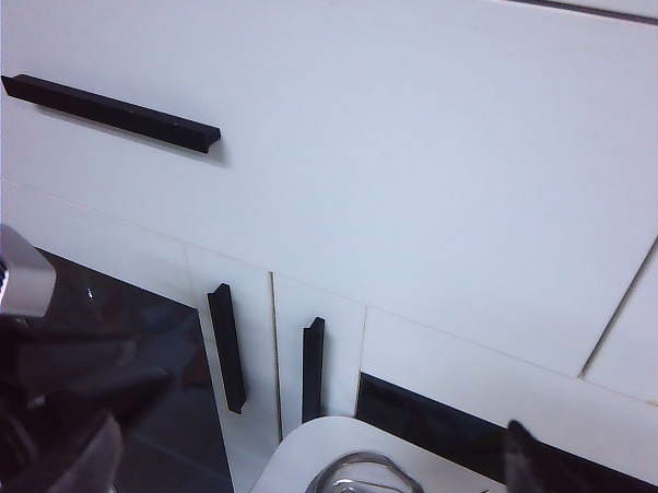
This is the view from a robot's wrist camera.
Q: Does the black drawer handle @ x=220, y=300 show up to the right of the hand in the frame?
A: No
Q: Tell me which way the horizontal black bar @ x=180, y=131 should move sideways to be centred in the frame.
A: Right
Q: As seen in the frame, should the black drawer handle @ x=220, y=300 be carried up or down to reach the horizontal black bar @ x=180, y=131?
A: Up
